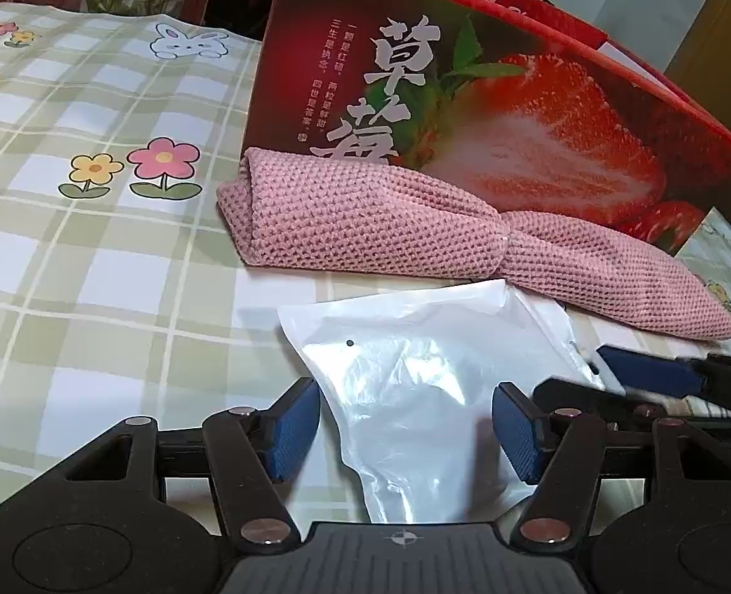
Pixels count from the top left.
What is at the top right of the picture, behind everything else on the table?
A box with a strawberry picture
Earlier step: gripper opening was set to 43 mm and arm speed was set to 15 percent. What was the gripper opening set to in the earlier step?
43 mm
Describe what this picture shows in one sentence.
A black gripper with dark blue pads reaches toward a shiny white packet on a checked tablecloth, with a rolled pink cloth and a red box with strawberries printed on it behind.
Which object lies further away from the lens, the spot at pixel [368, 211] or the spot at pixel [100, 391]? Reply in plain English.
The spot at pixel [368, 211] sits farther back.
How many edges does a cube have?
12 edges
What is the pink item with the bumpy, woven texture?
A rolled-up cloth
